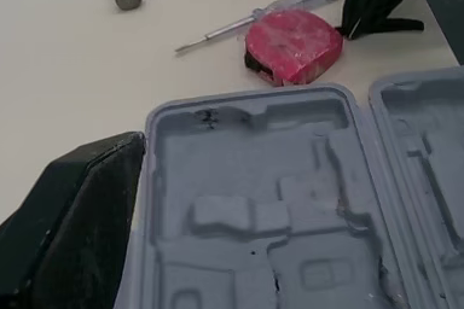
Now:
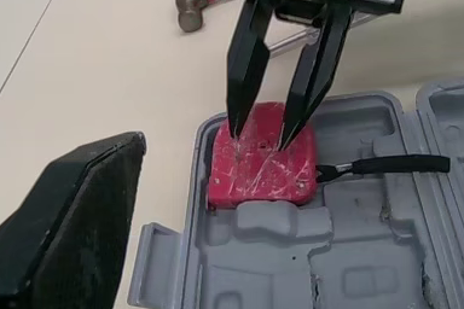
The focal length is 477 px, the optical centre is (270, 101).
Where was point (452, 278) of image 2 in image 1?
[408, 269]
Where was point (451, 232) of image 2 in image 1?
[405, 225]
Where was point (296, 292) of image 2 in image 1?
[259, 288]
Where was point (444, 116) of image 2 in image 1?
[393, 110]
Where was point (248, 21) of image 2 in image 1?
moved
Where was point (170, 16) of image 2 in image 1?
out of view
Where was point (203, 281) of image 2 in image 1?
[159, 280]
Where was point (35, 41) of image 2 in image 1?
out of view
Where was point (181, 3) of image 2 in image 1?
out of view
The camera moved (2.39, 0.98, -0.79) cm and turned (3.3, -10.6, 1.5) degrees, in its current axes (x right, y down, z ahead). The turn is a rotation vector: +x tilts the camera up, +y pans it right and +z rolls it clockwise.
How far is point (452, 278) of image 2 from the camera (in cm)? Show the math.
Same point in image 1: (408, 269)
Lens distortion: small
Corrected for the turn = (408, 269) rotated by (-3.3, 10.6, -1.5) degrees = (520, 310)
Parallax in x = 520 - 452 = 68 px
Pixels from centre = 520 - 270 = 250 px
Depth = (focal length · move right - pixels from centre · move ahead) / parallax = (477 · 2.39 - 250 · (-0.79)) / 68 = (1140.03 - (-197.5)) / 68 = 1337.53 / 68 = 19.7 cm
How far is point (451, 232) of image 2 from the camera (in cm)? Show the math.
Same point in image 1: (405, 225)
Lens distortion: small
Corrected for the turn = (405, 225) rotated by (-3.3, 10.6, -1.5) degrees = (514, 260)
Parallax in x = 514 - 451 = 63 px
Pixels from centre = 514 - 270 = 244 px
Depth = (focal length · move right - pixels from centre · move ahead) / parallax = (477 · 2.39 - 244 · (-0.79)) / 63 = (1140.03 - (-192.76)) / 63 = 1332.79 / 63 = 21.2 cm
